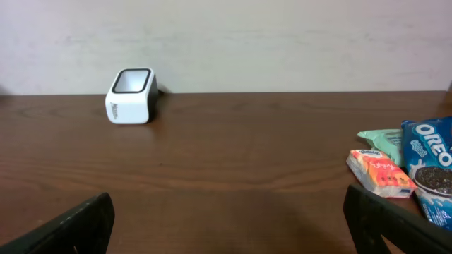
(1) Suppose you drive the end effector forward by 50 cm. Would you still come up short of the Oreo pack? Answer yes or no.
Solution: no
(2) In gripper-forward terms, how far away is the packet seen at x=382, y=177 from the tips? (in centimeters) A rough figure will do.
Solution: 17 cm along the approach axis.
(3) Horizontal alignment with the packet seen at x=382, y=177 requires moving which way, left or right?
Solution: I'd say right.
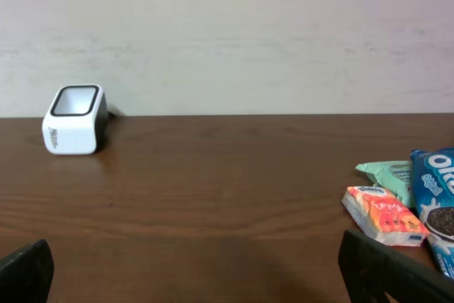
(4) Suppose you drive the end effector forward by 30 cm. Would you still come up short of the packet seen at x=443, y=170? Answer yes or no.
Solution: no
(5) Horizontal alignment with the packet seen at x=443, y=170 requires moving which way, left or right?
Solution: I'd say right.
